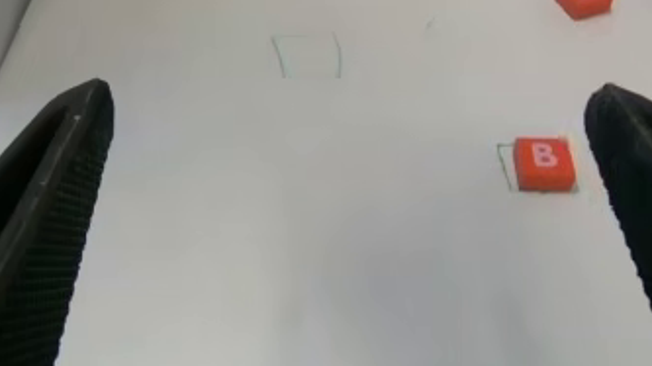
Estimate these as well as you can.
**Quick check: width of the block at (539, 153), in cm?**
The width of the block at (539, 153) is 3 cm.

